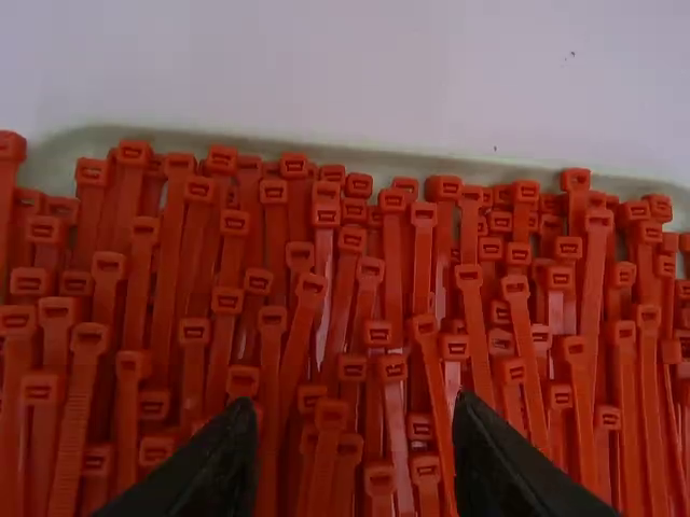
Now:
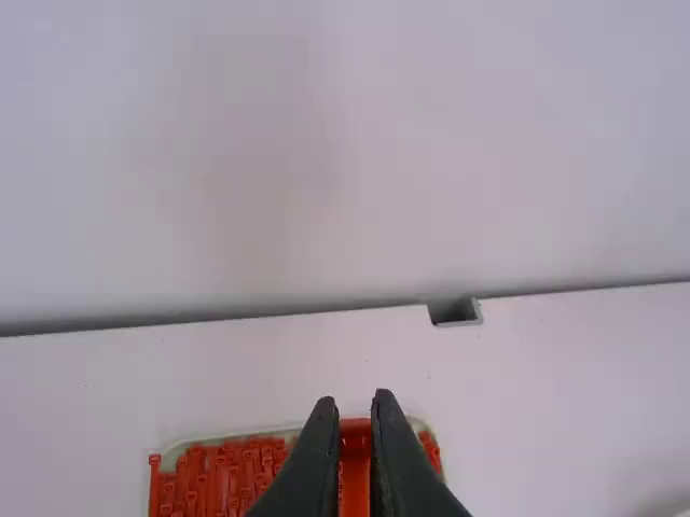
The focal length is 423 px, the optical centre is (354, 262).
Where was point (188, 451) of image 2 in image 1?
[111, 152]
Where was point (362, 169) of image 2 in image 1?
out of view
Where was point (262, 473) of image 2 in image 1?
[310, 244]
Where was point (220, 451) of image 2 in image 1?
[198, 168]
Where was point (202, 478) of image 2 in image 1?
[145, 227]
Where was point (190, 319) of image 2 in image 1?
out of view
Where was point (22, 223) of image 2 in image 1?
out of view
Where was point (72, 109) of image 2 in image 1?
out of view
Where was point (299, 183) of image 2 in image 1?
out of view
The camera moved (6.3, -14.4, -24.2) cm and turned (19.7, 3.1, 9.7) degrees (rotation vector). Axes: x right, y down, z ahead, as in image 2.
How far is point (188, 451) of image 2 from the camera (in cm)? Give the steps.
Match in image 1: (111, 152)
Lens distortion: small
With the camera's turn undone = (111, 152) rotated by (-19.7, -3.1, -9.7) degrees = (80, 343)
Parallax in x = 80 - 188 = -108 px
Pixels from centre = 80 - 354 = -274 px
Depth = (focal length * move right - pixels from centre * move ahead) / parallax = (423 * 6.3 - (-274) * (-24.2)) / (-108) = (2664.9 - 6630.8) / (-108) = -3965.9 / (-108) = 36.7 cm
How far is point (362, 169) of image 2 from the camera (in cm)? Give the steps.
Match in image 1: out of view, so can't triangulate
Estimated depth ~ 33.0 cm
